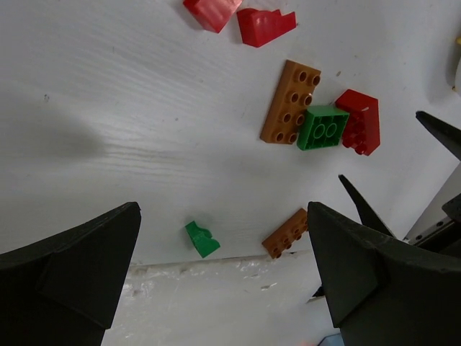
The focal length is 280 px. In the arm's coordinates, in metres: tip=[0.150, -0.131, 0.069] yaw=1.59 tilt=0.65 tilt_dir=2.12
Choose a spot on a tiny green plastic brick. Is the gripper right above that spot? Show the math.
Tiny green plastic brick: pixel (322, 129)
Where the gripper would land: (172, 157)
Error right in the image ≈ 0.126 m
Error up in the image ≈ -0.002 m
Image right, in the arm's axes = (cos(yaw), sin(yaw)) = (cos(1.59), sin(1.59)) = (-0.019, 1.000)
Image up, in the arm's axes = (-sin(yaw), cos(yaw)) = (-1.000, -0.019)
Move = error right × image right + error up × image up = 0.126 × (-0.019, 1.000) + (-0.002) × (-1.000, -0.019) = (0.000, 0.126) m
New position = tip + move = (0.150, -0.131) + (0.000, 0.126) = (0.150, -0.005) m
Length of the move = √(0.000² + 0.126²) = 0.126 m
Lined up (within 0.02 m)? 0.126 ≥ 0.02, so no
